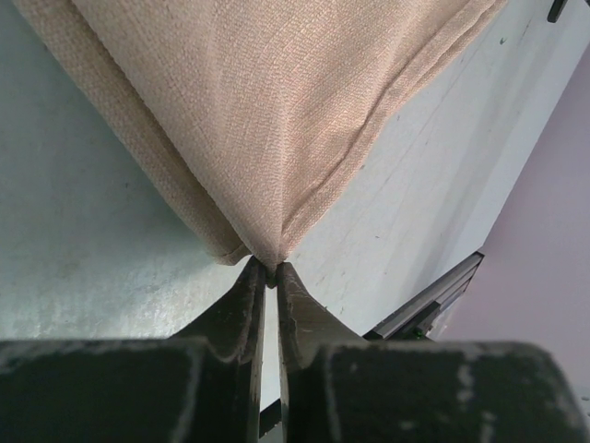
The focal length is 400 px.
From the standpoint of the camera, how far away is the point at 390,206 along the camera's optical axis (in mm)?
260

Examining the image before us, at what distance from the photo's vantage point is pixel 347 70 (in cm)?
14.7

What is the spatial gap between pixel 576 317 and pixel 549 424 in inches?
28.93

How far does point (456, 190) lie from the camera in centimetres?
37.0

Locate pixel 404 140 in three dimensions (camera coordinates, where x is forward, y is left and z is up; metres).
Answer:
(0.230, -0.062, 0.046)

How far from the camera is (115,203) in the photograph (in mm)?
104

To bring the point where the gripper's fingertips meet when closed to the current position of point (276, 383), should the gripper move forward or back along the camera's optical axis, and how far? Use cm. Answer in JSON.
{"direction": "forward", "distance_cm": 9.8}

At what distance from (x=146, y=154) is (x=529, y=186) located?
0.68 metres

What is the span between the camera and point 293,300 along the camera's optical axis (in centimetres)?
10.1

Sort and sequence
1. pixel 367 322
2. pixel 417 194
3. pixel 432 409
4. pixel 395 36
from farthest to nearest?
pixel 367 322 > pixel 417 194 > pixel 395 36 > pixel 432 409

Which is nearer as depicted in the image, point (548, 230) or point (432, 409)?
point (432, 409)

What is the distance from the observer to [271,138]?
0.12m

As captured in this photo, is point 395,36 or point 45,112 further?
point 395,36

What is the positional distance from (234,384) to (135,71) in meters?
0.07

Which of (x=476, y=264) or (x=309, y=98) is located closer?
(x=309, y=98)

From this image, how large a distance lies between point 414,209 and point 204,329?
24.5 cm

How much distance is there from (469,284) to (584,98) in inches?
13.33

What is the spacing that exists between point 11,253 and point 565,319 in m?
0.75

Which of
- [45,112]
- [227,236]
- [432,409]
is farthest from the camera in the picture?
[227,236]

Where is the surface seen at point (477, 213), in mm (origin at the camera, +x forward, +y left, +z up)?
(489, -220, 9)

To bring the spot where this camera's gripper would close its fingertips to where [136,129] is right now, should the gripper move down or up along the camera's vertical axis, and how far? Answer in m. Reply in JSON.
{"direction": "up", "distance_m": 0.040}

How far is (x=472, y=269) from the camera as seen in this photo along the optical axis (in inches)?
26.10

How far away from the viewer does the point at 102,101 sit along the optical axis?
0.278 feet

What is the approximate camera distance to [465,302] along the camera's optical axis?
73.5 cm

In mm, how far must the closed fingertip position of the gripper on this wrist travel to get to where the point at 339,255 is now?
92

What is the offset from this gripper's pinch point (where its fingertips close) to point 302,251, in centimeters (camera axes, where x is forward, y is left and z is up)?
(4.8, -1.2, 0.4)

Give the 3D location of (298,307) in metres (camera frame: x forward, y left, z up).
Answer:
(0.097, -0.001, -0.021)
